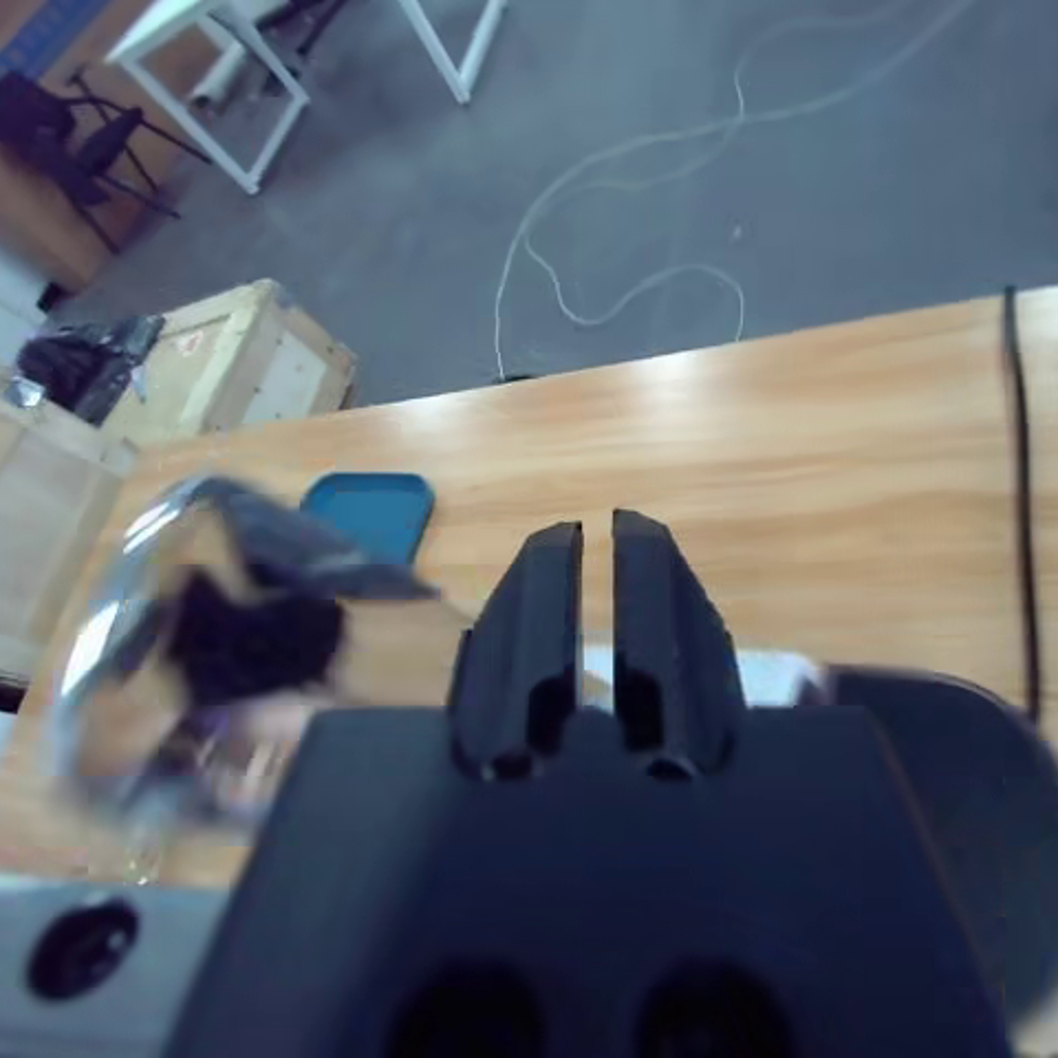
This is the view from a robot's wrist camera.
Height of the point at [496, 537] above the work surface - 0.0 centimetres
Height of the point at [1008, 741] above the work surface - 16.9 centimetres
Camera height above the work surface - 40.4 centimetres
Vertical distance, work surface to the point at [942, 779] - 16.9 centimetres
